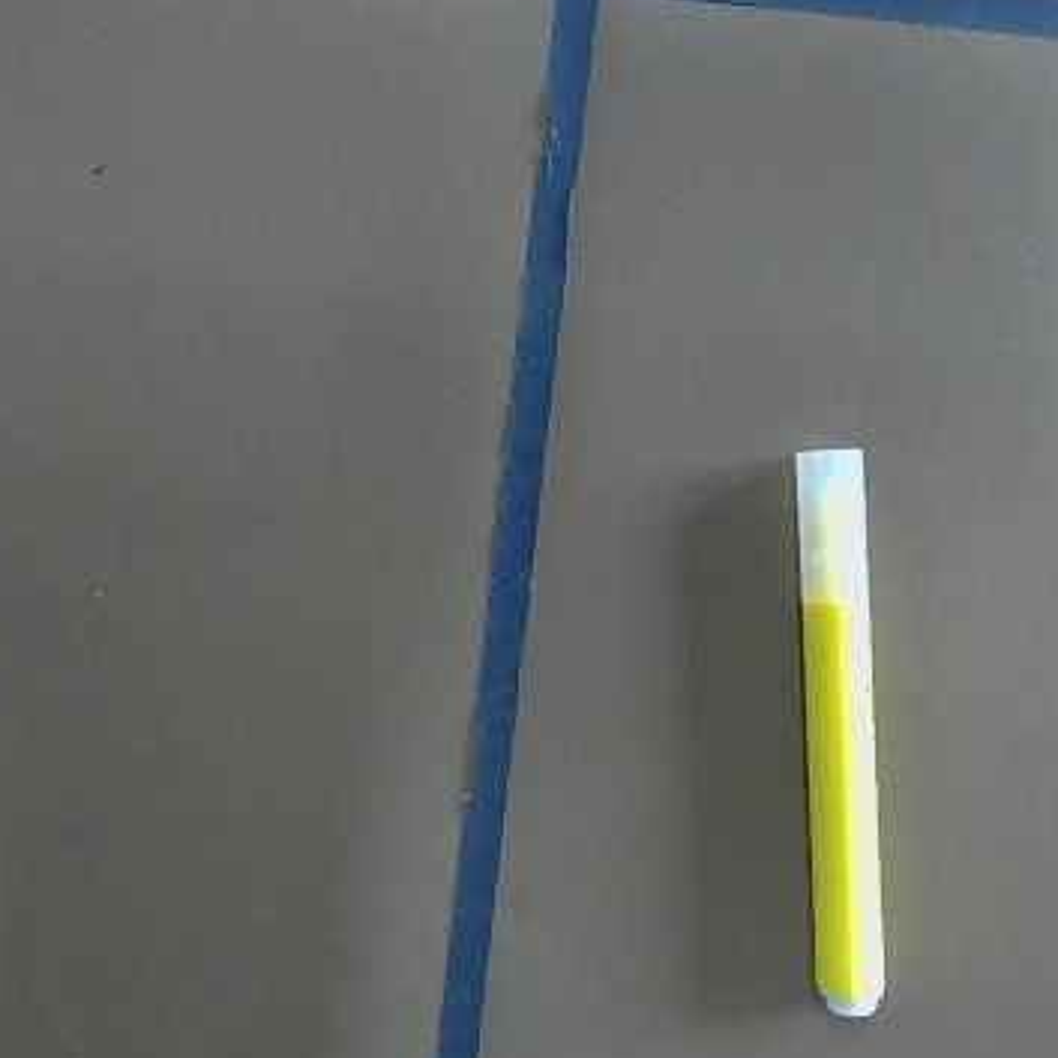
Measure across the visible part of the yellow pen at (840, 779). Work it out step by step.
Physical size ≈ 13.4 cm
Edges: (827, 452), (851, 1017)
Size in pixels = √((851 - 827)² + (1017 - 452)²) = 566 px
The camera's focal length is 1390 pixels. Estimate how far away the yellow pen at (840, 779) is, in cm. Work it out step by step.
Depth = focal length · physical size / size in pixels = 1390 · 13.4 / 566 = 32.9 cm
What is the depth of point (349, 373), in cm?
33.7
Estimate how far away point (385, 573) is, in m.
0.337
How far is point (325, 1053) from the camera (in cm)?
33.9
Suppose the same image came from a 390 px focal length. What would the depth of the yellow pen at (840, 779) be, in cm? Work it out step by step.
Depth = focal length · physical size / size in pixels = 390 · 13.4 / 566 = 9.2 cm
